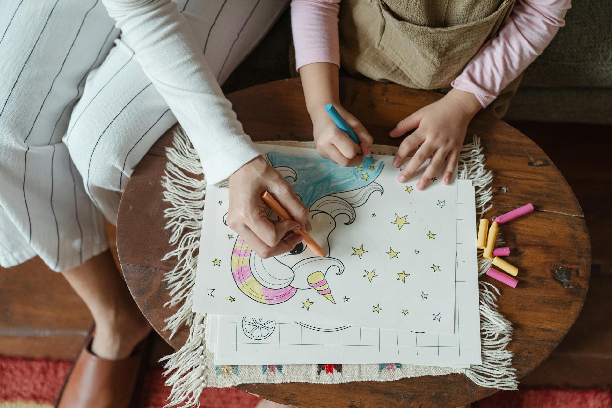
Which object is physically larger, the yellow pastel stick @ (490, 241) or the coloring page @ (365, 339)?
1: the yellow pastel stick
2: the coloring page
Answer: 2
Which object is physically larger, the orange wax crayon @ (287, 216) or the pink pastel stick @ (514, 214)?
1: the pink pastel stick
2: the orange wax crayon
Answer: 2
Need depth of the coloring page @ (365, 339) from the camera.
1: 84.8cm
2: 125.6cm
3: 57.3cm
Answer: 3
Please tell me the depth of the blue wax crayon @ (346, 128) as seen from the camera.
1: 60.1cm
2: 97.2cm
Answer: 1
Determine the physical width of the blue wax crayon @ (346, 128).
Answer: 0.8cm
